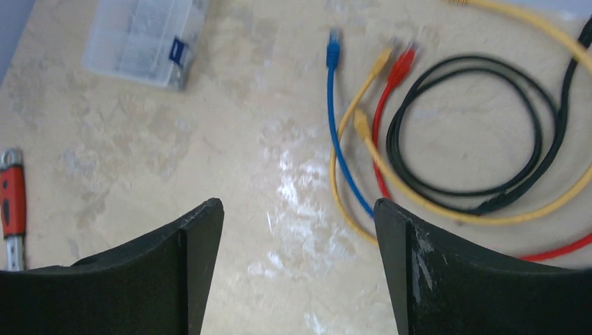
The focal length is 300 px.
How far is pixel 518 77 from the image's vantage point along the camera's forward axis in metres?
0.258

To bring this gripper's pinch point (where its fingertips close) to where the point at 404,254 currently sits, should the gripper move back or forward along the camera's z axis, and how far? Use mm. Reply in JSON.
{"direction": "back", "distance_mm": 41}

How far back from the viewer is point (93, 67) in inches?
14.37

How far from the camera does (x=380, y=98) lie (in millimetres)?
289

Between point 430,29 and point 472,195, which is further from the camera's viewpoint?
point 430,29

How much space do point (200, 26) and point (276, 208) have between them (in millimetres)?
238

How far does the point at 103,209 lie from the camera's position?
0.393 metres

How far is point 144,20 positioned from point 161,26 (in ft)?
0.094

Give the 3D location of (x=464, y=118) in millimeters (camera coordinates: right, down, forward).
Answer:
(145, -47, 269)

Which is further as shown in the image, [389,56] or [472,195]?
[389,56]

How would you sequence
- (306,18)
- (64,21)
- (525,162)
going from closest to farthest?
(525,162) < (306,18) < (64,21)

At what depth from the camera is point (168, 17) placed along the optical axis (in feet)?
1.095

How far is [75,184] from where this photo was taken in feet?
1.360

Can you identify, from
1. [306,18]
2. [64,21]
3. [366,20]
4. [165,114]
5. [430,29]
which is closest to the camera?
[430,29]

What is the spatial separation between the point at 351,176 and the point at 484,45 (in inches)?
6.59

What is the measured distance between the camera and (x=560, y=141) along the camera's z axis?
0.770 ft

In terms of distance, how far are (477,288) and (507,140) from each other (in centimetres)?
24.3

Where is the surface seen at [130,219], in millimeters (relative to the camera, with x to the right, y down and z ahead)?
(-214, 60, 378)

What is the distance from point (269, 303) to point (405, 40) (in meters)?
0.295

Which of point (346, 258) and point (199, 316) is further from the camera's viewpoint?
point (346, 258)

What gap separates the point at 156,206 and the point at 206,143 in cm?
10.1

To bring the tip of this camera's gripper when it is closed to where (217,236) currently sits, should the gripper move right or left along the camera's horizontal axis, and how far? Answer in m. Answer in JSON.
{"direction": "left", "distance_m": 0.036}

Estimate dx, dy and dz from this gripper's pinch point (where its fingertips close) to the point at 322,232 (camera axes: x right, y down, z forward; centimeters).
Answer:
(2.2, 3.4, 15.2)

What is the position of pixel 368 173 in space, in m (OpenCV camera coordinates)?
(0.064, 0.002, 0.291)

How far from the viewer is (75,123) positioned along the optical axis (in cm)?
42.7

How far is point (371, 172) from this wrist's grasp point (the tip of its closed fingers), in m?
0.160

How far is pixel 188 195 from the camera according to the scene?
353mm
